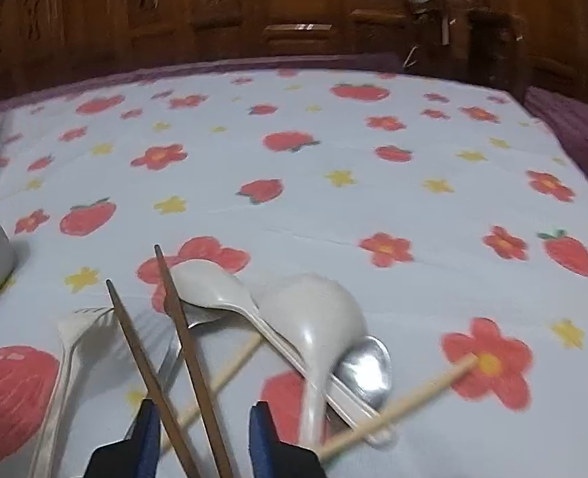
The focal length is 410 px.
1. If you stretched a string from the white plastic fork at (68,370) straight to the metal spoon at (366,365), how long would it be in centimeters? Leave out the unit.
15.2
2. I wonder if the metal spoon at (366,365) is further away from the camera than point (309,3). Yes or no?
No.
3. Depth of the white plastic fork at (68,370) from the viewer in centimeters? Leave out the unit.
18.3
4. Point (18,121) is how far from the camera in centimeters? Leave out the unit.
59.1
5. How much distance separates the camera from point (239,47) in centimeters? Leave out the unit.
118.5
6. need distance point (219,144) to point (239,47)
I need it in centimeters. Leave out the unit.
94.0
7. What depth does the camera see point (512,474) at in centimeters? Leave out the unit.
14.4
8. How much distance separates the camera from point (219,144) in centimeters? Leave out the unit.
39.8
